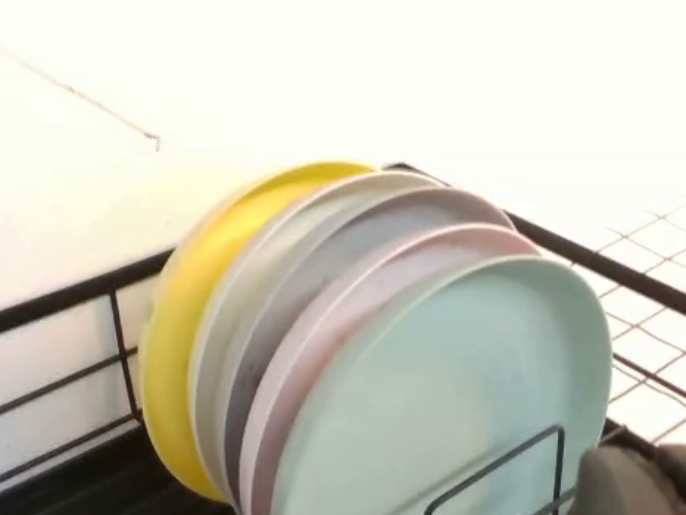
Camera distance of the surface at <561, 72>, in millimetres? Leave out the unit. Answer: 716
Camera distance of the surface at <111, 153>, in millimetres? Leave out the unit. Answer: 488
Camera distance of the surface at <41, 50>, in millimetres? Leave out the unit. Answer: 440
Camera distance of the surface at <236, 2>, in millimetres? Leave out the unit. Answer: 499
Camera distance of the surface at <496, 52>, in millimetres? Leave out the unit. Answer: 659
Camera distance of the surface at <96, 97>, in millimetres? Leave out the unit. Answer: 468
